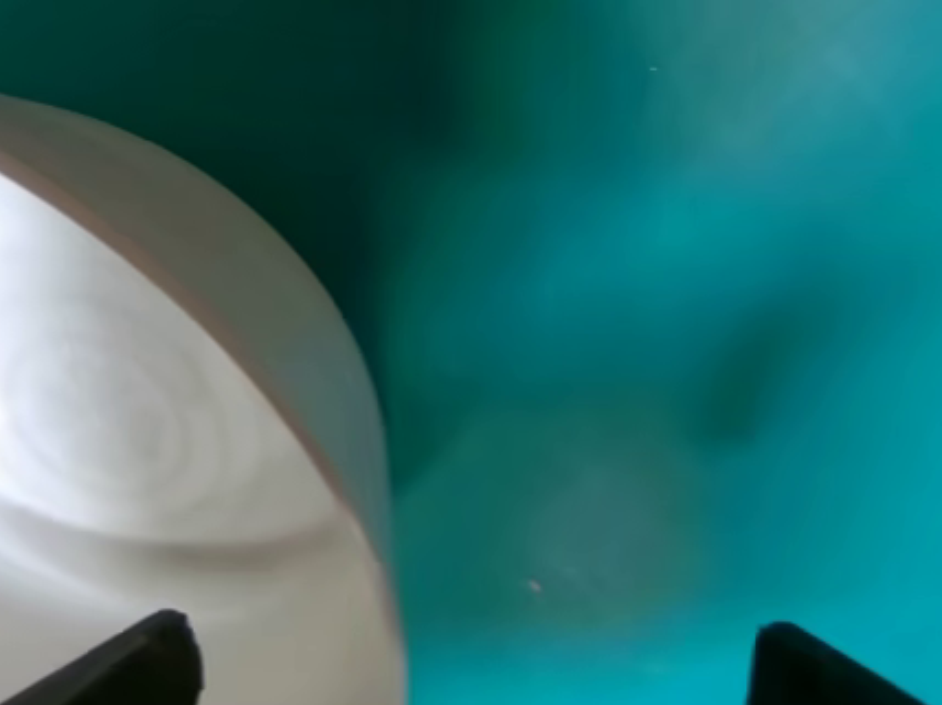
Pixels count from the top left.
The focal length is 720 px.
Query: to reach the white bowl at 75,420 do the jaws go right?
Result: no
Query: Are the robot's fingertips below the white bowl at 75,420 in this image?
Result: yes
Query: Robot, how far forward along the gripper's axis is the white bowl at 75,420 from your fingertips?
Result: 0.027 metres
